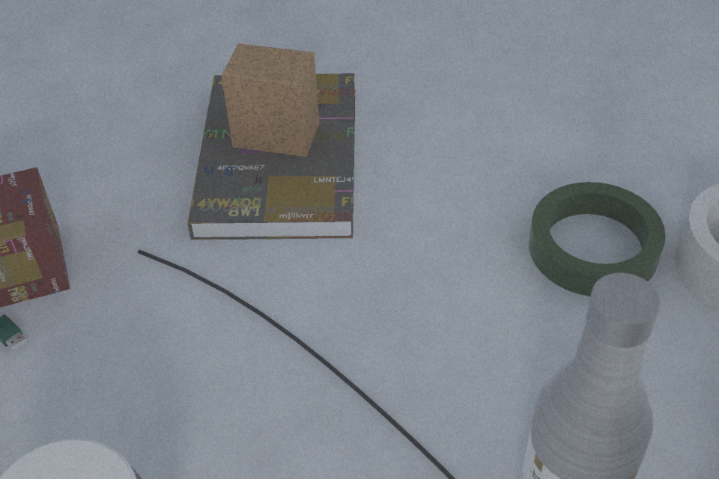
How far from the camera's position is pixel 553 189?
814 millimetres

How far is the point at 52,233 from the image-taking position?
2.366 feet

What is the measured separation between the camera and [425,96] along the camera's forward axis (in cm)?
90.3

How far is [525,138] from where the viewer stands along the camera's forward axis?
0.86m

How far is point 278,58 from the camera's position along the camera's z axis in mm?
787

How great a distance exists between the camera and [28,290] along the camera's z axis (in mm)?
736

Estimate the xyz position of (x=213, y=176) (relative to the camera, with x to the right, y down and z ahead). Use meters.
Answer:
(-0.121, -0.052, 0.806)

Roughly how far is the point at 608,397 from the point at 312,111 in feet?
1.41

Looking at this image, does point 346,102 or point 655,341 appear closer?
point 655,341

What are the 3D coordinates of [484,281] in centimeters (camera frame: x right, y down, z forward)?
(9.6, 3.2, 74.6)

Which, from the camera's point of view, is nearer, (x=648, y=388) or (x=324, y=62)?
(x=648, y=388)

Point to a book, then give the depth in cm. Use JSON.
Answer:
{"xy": [275, 179], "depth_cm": 80.1}

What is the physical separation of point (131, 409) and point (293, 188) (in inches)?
8.82

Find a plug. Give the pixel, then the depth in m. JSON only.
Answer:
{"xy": [10, 333], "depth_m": 0.710}

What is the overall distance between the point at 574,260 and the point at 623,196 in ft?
0.27

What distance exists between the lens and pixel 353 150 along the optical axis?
824mm

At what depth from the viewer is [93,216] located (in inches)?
31.67

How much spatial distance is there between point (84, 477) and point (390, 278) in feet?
1.03

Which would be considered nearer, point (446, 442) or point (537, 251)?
point (446, 442)
